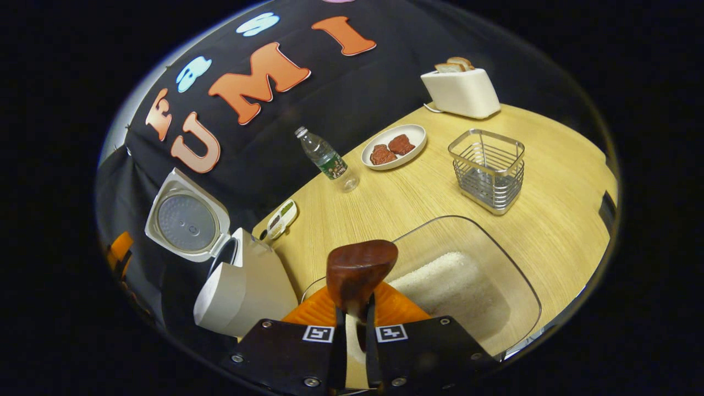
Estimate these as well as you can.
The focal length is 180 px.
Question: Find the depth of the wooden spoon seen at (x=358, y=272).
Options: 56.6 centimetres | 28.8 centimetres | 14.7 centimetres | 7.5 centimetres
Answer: 7.5 centimetres

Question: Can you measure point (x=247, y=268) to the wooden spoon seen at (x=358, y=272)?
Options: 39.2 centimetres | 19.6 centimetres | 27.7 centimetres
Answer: 27.7 centimetres

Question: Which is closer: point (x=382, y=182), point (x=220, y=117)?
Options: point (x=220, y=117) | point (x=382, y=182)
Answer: point (x=382, y=182)

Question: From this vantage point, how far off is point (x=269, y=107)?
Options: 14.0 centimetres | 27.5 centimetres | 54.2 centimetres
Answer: 54.2 centimetres

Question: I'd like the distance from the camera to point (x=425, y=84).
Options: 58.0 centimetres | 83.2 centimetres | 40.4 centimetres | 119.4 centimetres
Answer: 40.4 centimetres

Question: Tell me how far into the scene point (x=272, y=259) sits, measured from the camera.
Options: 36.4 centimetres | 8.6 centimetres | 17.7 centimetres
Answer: 36.4 centimetres

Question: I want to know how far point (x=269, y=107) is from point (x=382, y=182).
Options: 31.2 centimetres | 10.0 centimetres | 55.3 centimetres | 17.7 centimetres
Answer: 55.3 centimetres

